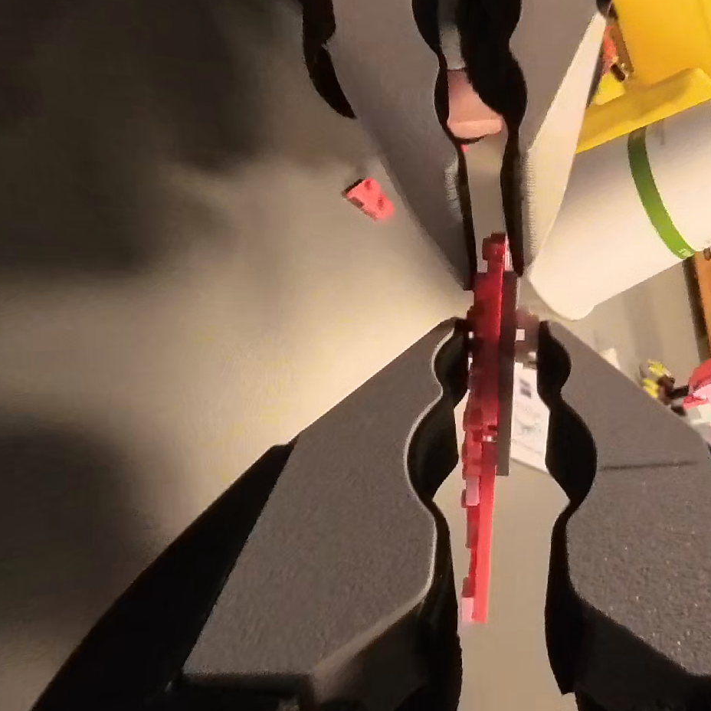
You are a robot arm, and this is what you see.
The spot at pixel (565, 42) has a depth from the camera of 13.5 cm.
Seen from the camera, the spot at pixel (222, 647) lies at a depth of 7.1 cm.
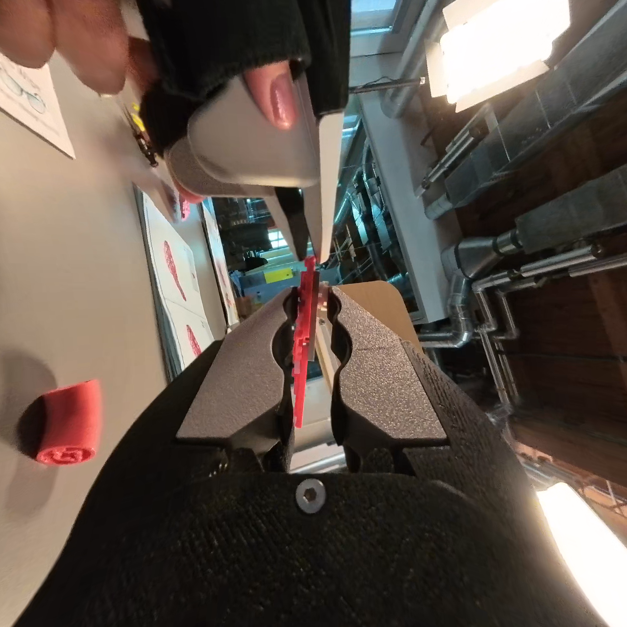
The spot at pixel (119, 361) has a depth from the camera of 14.3 cm.
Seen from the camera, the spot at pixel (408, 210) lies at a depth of 316.0 cm.
